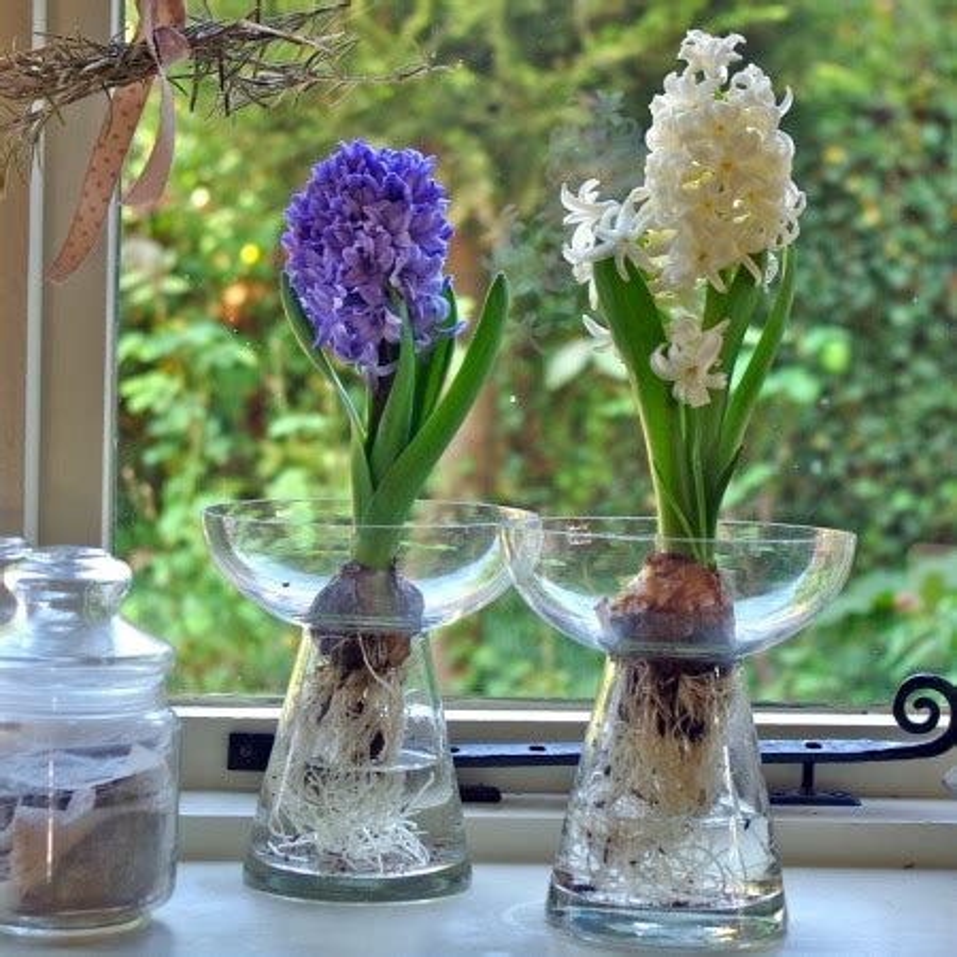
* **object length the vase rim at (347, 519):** 13cm
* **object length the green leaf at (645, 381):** 10cm
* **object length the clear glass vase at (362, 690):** 14cm
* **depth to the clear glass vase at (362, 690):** 112cm
